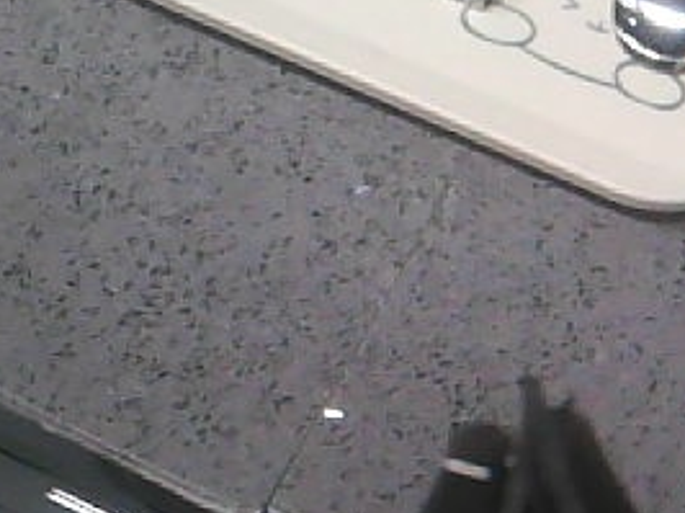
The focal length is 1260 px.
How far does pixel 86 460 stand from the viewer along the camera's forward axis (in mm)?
321

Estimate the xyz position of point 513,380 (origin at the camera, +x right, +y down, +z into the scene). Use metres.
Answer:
(0.042, 0.030, 0.308)

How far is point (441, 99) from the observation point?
0.34 metres

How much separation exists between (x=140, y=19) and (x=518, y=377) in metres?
0.15

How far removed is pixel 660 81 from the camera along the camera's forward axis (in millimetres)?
341

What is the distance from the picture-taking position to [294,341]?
317 mm

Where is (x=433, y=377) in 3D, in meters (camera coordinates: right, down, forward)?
(0.022, 0.029, 0.310)

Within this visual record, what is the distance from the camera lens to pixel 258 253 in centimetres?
32.8

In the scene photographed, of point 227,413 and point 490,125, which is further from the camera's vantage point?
point 490,125

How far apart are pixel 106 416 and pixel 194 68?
0.329ft

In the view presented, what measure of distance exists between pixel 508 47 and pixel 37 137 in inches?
5.08

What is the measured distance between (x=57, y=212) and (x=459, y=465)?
24.7 centimetres

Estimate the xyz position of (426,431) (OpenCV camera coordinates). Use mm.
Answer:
(20, 41, 304)

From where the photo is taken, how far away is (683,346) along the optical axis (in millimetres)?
307

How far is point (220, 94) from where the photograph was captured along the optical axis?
13.85 inches

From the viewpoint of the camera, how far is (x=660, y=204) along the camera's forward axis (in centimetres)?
31.2

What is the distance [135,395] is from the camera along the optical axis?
12.36 inches

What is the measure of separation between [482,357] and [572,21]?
105mm

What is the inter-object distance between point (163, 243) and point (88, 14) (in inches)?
3.07
